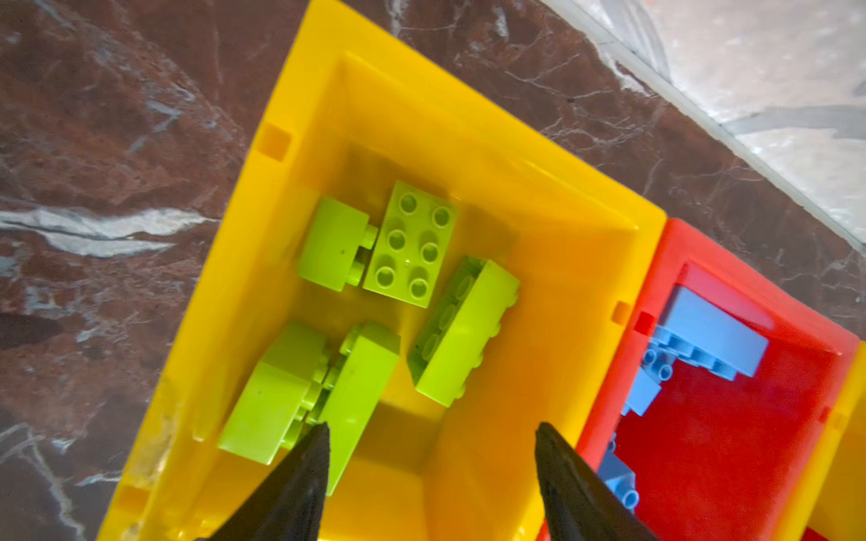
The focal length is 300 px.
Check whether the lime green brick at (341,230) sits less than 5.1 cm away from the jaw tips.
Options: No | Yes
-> No
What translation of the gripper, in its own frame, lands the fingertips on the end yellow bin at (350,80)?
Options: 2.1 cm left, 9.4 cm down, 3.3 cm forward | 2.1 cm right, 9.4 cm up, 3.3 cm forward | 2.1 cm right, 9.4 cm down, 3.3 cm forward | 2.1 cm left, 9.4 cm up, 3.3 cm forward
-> 2.1 cm left, 9.4 cm up, 3.3 cm forward
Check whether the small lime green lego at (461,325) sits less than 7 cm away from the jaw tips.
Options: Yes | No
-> Yes
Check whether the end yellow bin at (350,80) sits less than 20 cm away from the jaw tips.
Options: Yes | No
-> Yes
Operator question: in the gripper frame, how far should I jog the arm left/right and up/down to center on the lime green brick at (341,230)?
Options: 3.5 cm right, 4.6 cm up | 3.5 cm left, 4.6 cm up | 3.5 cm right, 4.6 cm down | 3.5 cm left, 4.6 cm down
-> 3.5 cm left, 4.6 cm up
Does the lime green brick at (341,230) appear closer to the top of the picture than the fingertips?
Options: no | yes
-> yes
